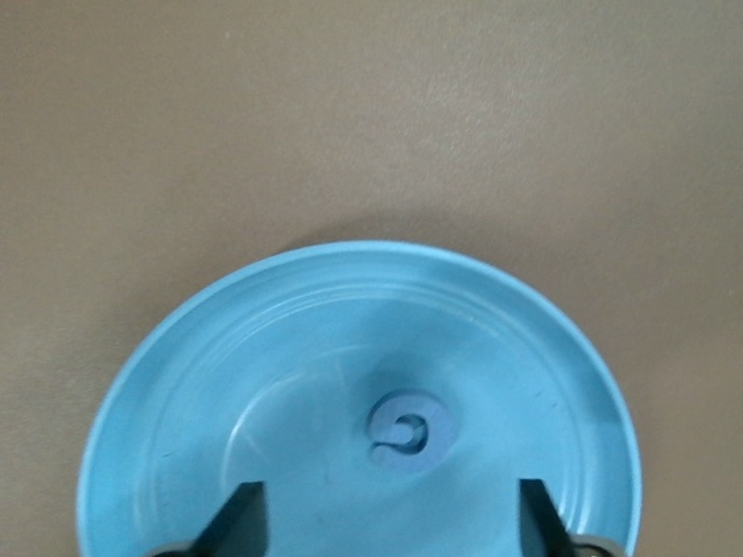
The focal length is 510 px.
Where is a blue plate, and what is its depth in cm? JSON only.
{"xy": [259, 382], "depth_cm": 19.1}
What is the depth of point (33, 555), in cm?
20.0
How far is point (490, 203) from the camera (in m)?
0.192
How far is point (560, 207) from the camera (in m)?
0.195
